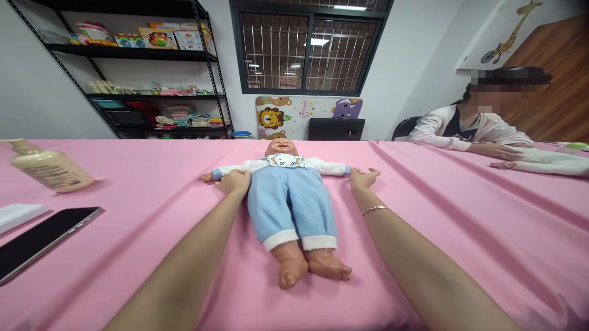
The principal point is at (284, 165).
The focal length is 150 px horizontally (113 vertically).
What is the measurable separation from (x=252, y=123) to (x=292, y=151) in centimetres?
197.0

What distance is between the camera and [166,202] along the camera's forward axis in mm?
345

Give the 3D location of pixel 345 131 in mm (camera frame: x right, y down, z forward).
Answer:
(1005, -746, 2422)

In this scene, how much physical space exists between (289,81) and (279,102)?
890 mm

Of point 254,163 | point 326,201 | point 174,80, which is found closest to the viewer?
point 326,201

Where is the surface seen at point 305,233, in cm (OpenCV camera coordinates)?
(3.3, 14.7, 23.8)

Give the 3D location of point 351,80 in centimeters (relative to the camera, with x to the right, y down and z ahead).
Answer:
(97.7, -163.3, 214.3)

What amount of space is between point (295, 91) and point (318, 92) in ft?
1.222

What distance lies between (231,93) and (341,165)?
7.094ft

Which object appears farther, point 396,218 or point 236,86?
point 236,86

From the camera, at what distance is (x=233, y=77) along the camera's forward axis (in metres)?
1.867

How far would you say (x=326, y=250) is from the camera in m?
0.222

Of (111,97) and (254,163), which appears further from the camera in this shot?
(111,97)

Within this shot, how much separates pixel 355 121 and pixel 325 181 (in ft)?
7.867

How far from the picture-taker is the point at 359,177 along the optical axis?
387mm

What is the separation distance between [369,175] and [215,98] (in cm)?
204.6

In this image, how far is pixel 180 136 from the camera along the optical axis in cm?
224.7

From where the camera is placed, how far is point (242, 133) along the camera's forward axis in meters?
2.208

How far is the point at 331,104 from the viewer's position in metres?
2.210

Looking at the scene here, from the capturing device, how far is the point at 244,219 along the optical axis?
0.303 meters

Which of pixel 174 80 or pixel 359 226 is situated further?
pixel 174 80

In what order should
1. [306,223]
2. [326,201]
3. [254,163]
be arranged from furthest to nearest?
[254,163] > [326,201] > [306,223]

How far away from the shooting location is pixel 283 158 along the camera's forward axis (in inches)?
16.63
